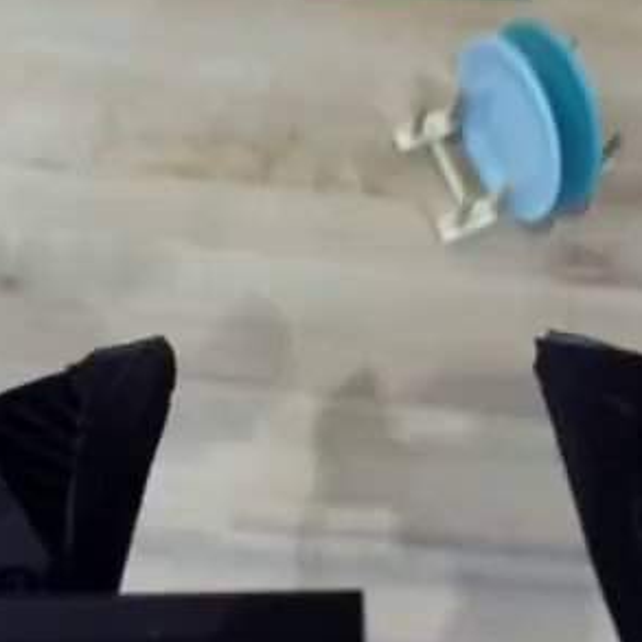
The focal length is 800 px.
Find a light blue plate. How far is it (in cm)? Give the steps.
Location: (507, 117)
Opposite edges: (472, 39), (544, 218)
Apparent size = √((544 - 472)² + (218 - 39)²) = 193 px
Actual size ≈ 11.3 cm
Depth = focal length · actual size / apparent size = 800 · 11.3 / 193 = 46.8 cm
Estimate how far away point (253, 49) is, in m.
0.56
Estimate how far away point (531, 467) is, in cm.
50.9
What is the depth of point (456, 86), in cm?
50.7
